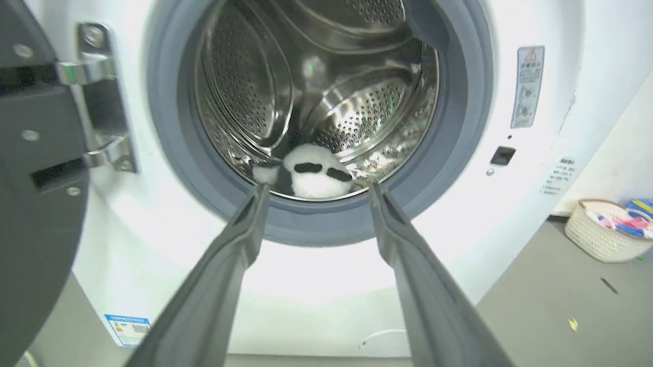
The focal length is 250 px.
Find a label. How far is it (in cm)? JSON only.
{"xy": [529, 54], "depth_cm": 22.4}
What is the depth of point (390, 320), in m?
0.42
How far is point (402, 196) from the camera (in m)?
0.33
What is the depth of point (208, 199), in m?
0.29
